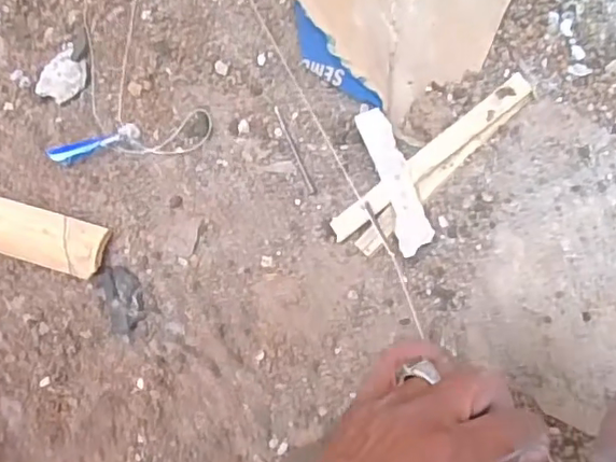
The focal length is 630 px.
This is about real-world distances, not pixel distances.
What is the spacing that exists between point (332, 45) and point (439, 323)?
21.5 centimetres

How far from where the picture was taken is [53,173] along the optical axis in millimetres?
512

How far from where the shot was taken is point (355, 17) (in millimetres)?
466

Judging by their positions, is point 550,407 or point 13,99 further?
point 13,99

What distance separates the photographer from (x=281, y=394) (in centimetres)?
48.4

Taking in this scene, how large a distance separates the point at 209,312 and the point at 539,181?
267mm

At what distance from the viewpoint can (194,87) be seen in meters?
0.501

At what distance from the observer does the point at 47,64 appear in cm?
50.9

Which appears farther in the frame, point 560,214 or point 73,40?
point 73,40

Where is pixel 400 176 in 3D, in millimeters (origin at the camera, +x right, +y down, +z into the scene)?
(68, -39, 458)

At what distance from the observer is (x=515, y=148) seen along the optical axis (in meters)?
0.455

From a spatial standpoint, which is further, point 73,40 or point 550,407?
point 73,40

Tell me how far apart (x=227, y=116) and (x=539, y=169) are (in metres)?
0.236

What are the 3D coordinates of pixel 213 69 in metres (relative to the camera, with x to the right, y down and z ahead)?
(-0.070, -0.121, 0.500)

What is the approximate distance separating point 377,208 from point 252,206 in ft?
0.319

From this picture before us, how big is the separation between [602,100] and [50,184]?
1.386 feet

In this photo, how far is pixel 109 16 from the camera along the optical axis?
50.9 centimetres

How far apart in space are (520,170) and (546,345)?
0.419ft

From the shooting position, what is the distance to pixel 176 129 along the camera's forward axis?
0.502m

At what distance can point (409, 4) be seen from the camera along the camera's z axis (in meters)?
0.466

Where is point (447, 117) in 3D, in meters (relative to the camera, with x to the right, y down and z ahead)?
(0.103, -0.082, 0.460)
